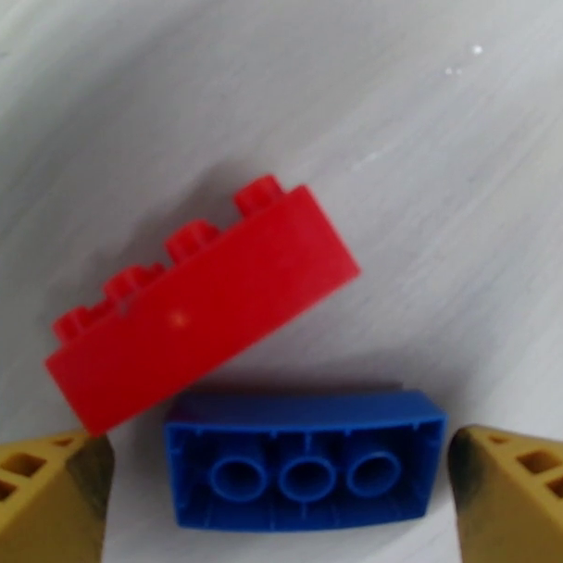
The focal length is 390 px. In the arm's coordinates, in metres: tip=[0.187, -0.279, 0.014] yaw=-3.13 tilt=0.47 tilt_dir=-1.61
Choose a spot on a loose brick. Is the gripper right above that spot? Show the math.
Loose brick: at (305, 472)
Where the gripper would land: (282, 459)
Error right in the image ≈ 0.005 m
Error up in the image ≈ -0.001 m
Image right, in the arm's axes = (cos(yaw), sin(yaw)) = (cos(-3.13), sin(-3.13)) = (-1.000, -0.012)
Image up, in the arm's axes = (-sin(yaw), cos(yaw)) = (0.012, -1.000)
Move = error right × image right + error up × image up = 0.005 × (-1.000, -0.012) + (-0.001) × (0.012, -1.000) = (-0.005, 0.001) m
Target = tip + move = (0.187, -0.279) + (-0.005, 0.001) = (0.182, -0.278) m
Distance to move = √((-0.005)² + 0.001²) = 0.005 m
Lined up (within 0.02 m)? 0.005 < 0.02, so yes
